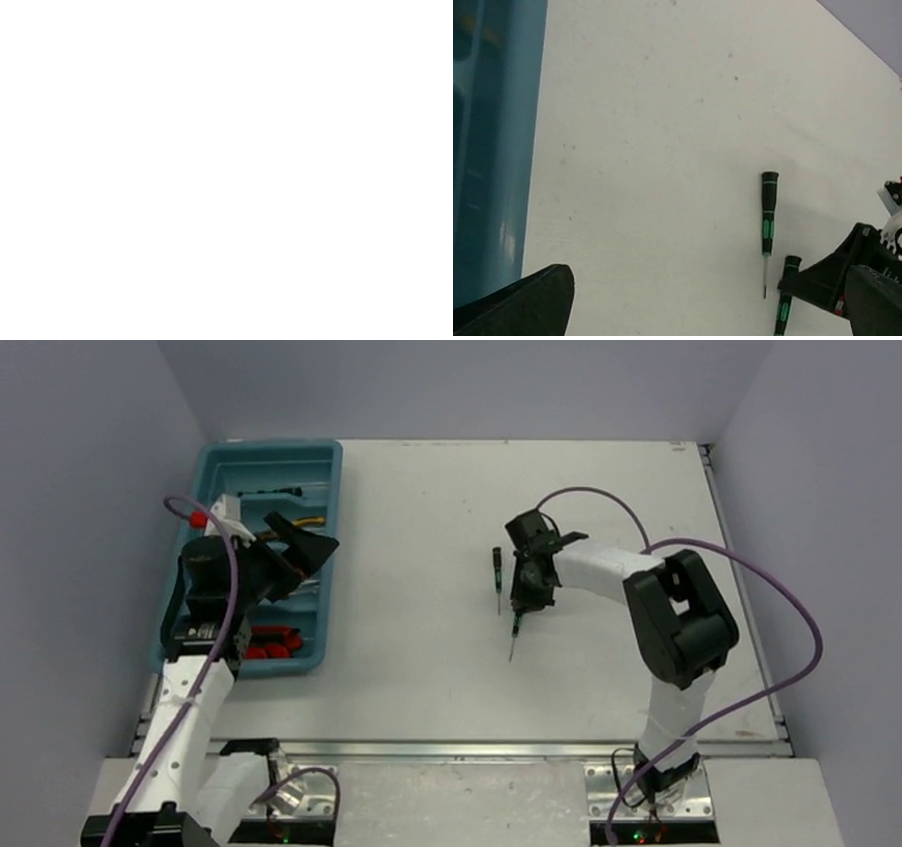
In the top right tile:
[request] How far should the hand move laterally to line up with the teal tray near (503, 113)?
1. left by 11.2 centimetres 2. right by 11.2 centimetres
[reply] 1. left by 11.2 centimetres
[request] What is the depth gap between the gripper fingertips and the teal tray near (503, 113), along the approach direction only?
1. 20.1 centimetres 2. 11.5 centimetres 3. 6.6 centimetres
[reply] 2. 11.5 centimetres
